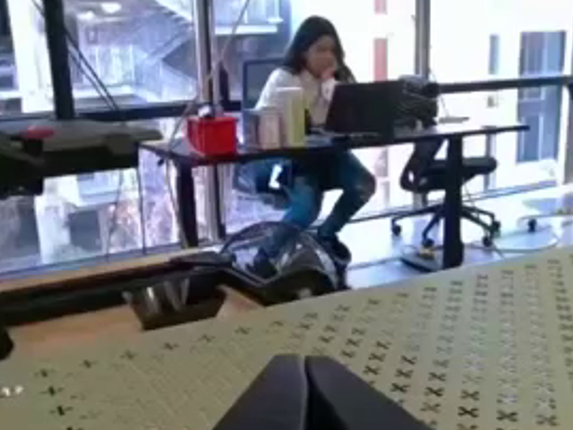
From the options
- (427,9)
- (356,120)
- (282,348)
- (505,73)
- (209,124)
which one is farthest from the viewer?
(505,73)

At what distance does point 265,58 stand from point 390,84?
3.408 feet

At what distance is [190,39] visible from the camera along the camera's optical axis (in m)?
3.772

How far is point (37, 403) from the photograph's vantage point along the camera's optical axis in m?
0.217

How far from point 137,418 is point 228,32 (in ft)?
12.495

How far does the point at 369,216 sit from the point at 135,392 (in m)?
3.990

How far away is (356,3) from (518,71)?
1.297 m

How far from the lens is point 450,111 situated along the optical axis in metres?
4.494

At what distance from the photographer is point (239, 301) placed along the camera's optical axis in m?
0.769

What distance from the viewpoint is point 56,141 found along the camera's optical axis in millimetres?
1211

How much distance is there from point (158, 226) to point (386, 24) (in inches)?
71.51

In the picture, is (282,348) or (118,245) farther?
(118,245)

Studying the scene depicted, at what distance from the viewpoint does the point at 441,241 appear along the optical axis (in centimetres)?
390.1

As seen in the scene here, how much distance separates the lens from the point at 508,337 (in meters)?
0.256

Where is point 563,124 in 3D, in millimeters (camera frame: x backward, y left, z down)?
(-4899, -1892, -613)

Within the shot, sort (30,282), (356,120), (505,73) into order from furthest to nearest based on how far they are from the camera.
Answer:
(505,73) → (356,120) → (30,282)

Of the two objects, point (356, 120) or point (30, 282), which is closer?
point (30, 282)

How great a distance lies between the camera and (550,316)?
0.917 ft

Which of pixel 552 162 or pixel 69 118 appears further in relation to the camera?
pixel 552 162

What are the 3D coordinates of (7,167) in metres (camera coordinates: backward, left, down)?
(-0.538, 0.222, -0.038)

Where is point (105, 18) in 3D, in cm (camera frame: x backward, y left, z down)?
(-359.3, 94.1, -101.5)

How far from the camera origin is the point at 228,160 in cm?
254.3

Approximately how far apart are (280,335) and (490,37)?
4.648 meters
